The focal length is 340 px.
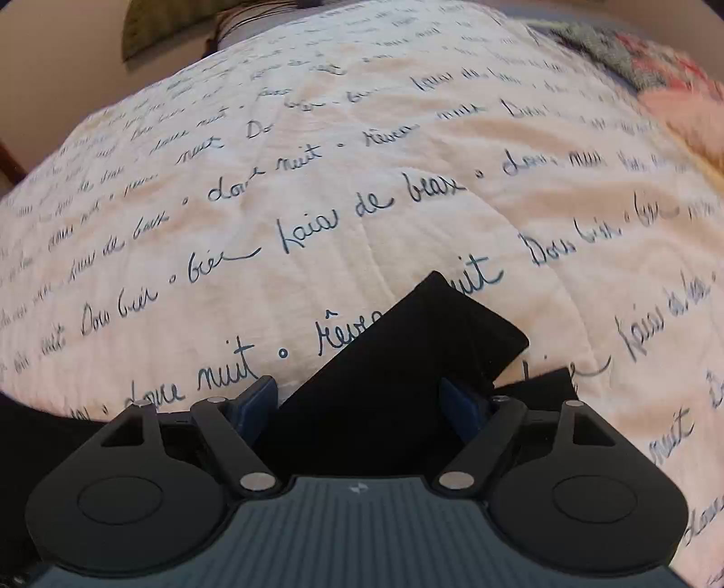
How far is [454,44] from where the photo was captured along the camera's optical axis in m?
0.265

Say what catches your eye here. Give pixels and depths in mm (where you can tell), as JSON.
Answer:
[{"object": "bedspread", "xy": [316, 190], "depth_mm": 191}, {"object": "pants", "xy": [398, 375], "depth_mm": 120}, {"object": "blurred multicoloured textile", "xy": [634, 59]}]

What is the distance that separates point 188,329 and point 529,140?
0.781 feet

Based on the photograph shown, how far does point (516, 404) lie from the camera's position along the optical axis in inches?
3.38

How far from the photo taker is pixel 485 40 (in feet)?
0.883

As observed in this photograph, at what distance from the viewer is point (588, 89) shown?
221 millimetres

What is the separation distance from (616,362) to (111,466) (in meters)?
0.184

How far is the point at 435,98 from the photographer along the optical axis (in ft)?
0.718

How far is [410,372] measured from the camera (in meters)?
0.120

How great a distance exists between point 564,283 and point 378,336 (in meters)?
0.096

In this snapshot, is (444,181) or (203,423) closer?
(203,423)

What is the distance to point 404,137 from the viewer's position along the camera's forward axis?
0.202 meters

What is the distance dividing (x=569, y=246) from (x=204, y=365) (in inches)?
7.71

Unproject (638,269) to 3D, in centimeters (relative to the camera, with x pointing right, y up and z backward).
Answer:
(15.2, 1.9, -13.8)

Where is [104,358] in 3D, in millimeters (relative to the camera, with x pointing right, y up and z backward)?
(-159, -34, -165)

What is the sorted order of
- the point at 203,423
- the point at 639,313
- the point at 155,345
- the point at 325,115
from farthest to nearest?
the point at 325,115
the point at 155,345
the point at 639,313
the point at 203,423

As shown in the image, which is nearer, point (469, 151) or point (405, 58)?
point (469, 151)

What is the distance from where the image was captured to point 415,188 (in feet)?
0.593
